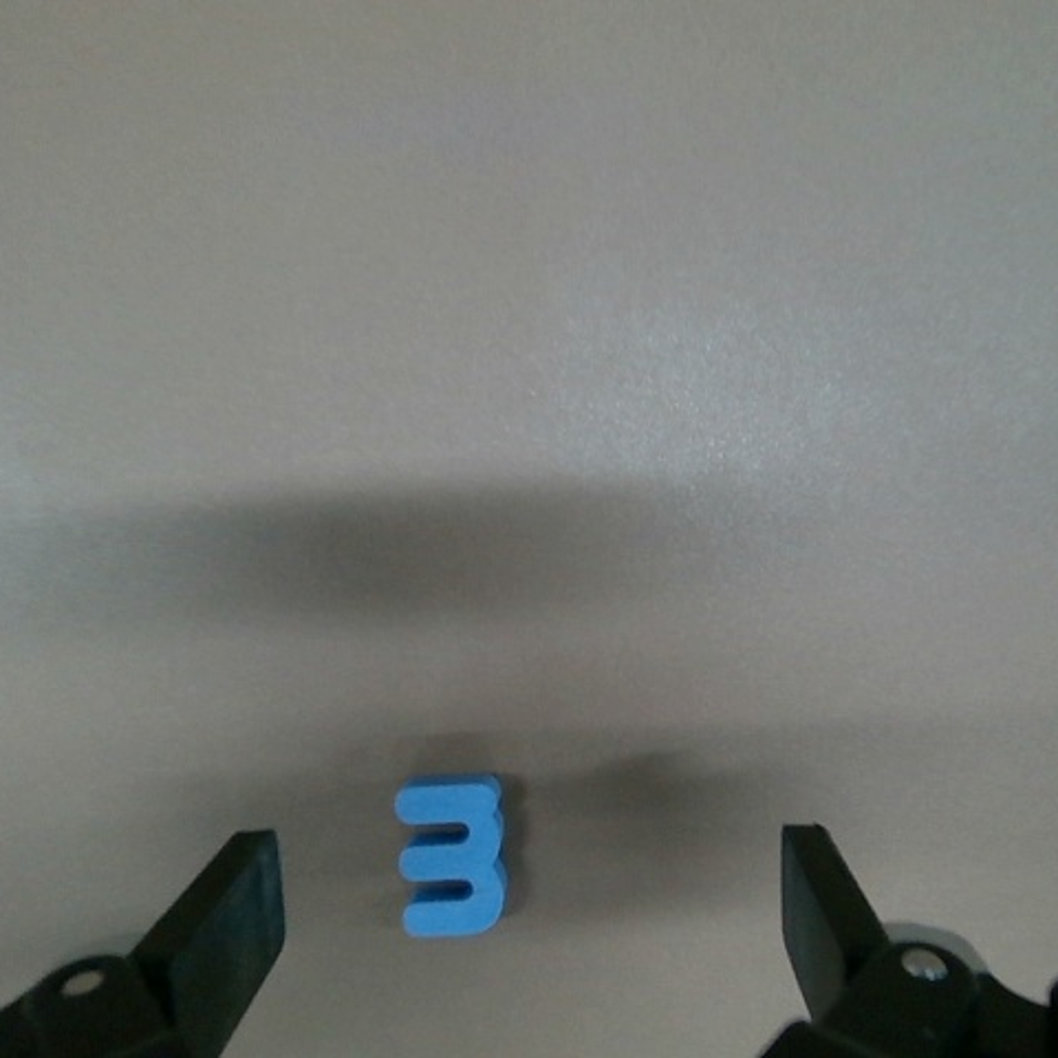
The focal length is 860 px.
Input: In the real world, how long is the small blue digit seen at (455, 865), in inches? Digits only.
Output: 1.5
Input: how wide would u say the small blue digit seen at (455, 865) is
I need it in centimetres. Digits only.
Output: 2.3
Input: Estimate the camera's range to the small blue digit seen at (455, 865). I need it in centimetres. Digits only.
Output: 19.9
